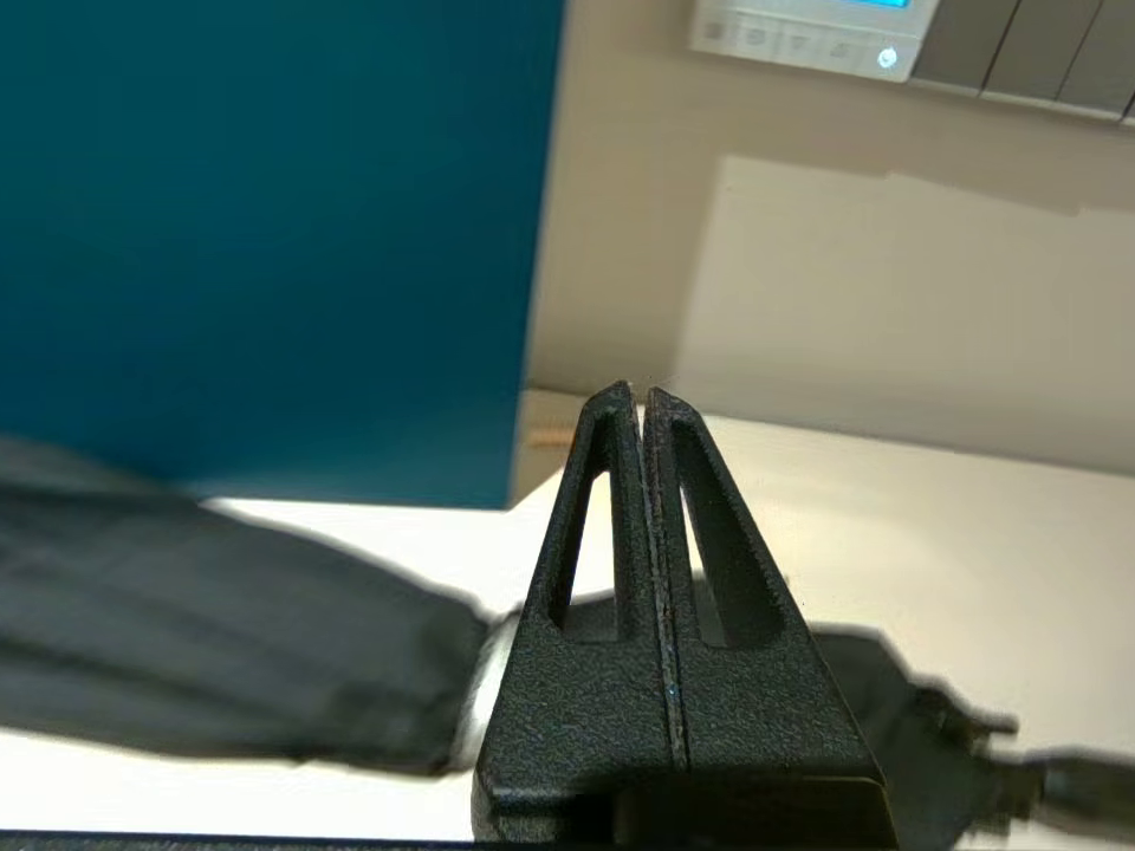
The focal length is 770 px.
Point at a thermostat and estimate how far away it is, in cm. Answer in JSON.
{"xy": [845, 37], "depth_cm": 28.9}
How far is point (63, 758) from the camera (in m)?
0.240
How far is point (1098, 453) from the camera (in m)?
0.437
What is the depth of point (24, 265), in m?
0.253
